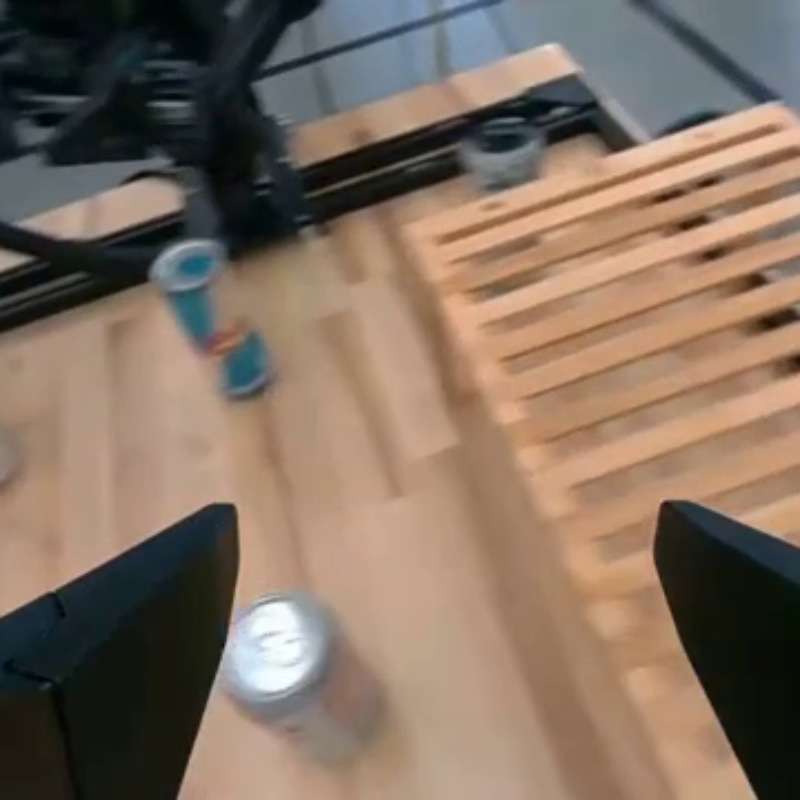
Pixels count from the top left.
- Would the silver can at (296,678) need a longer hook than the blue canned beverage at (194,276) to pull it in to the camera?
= no
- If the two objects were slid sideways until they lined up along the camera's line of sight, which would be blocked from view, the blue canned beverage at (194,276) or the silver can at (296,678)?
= the blue canned beverage
